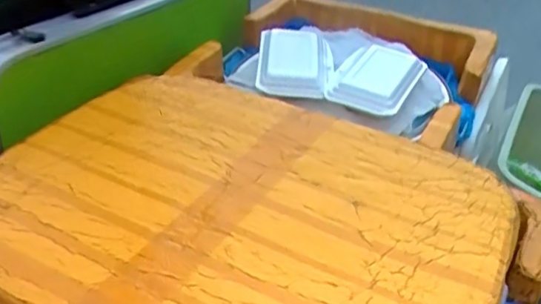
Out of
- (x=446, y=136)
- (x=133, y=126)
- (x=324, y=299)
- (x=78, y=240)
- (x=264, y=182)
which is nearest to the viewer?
(x=324, y=299)

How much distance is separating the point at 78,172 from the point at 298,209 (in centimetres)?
23.3

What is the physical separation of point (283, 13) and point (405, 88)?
324mm

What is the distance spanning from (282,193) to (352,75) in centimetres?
30.9

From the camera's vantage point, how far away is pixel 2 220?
1.735 feet

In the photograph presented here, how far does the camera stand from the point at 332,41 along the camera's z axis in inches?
36.43

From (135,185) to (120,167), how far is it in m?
0.035

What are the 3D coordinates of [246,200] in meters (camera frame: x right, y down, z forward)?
(-0.023, 0.047, 0.550)

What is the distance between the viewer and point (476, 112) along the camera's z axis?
33.83 inches

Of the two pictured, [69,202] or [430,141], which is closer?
[69,202]

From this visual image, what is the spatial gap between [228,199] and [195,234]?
0.053 m

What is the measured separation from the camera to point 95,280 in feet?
1.546

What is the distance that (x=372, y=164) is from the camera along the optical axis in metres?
0.591

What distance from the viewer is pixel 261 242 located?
508mm

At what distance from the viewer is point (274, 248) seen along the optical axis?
50.3 centimetres

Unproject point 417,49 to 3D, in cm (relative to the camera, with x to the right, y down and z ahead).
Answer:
(25.3, -17.7, 98.4)

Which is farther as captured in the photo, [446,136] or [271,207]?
[446,136]

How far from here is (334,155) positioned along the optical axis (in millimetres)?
601

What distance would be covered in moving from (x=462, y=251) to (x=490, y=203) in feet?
0.245

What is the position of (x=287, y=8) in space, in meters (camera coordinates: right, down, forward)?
(0.030, -0.261, 1.039)

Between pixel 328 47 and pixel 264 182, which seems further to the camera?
pixel 328 47

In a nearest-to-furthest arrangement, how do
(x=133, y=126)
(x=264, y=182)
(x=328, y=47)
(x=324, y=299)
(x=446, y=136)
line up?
(x=324, y=299), (x=264, y=182), (x=133, y=126), (x=446, y=136), (x=328, y=47)

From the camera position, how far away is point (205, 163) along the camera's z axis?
59.8 centimetres
